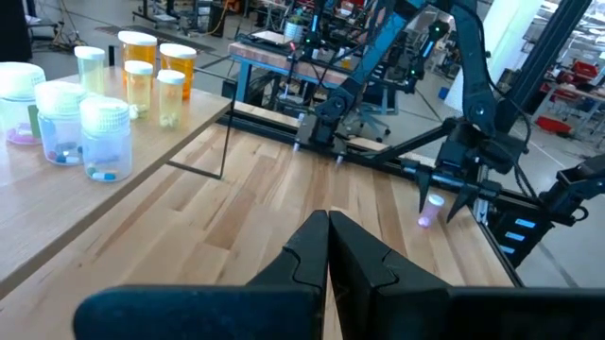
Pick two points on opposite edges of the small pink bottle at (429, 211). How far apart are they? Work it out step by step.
True size ≈ 6.5 cm
Edges: (422, 227), (438, 196)
Size in the image = √((438 - 422)² + (227 - 196)²) = 35 px
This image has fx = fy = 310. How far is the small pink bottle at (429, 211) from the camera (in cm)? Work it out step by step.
Distance from the camera = focal length × true size / size in the image = 310 × 6.5 / 35 = 57.6 cm
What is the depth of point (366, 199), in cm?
60.4
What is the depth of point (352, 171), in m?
0.689
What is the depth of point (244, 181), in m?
0.552
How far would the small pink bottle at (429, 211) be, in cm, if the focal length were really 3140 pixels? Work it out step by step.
Distance from the camera = focal length × true size / size in the image = 3140 × 6.5 / 35 = 583.1 cm
